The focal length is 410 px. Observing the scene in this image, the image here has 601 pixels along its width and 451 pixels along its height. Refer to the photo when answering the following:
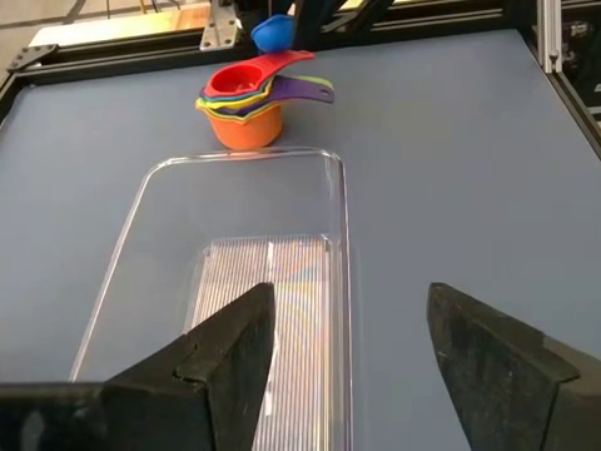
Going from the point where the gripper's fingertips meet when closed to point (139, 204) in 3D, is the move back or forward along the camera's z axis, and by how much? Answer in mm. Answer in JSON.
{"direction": "forward", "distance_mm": 190}

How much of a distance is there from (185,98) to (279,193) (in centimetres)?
27.1

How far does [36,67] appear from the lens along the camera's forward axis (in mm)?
613

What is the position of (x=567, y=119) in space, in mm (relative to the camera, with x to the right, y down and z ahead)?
(292, -116, 430)

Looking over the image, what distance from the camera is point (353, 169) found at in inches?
16.82

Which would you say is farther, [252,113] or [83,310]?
[252,113]

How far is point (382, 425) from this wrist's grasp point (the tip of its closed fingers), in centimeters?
20.9

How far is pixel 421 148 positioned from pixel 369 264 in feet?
0.52

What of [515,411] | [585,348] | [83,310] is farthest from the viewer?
[83,310]

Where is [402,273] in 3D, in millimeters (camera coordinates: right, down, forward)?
(88, 41, 344)

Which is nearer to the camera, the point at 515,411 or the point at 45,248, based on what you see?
the point at 515,411

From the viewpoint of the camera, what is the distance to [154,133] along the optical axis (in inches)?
20.02

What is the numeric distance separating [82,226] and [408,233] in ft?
1.09

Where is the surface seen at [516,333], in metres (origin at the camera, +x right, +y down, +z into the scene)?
(0.040, 0.020, 0.073)

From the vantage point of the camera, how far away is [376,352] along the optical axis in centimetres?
30.7

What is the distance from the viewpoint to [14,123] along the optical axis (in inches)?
22.05

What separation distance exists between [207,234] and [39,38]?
552 millimetres

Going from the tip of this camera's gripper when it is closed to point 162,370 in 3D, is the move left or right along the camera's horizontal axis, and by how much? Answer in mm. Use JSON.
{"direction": "left", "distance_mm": 35}

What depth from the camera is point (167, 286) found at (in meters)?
0.37

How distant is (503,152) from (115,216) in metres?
0.41

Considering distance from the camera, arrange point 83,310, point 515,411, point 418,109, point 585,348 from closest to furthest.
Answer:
point 515,411, point 585,348, point 83,310, point 418,109

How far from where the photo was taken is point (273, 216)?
37.7 centimetres

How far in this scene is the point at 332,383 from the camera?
0.30 metres

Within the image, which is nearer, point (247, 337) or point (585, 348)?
point (247, 337)

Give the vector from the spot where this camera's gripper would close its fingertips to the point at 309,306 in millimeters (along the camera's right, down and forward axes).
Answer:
(-6, 47, 226)

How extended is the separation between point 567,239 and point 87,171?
0.51m

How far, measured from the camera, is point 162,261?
0.35 m
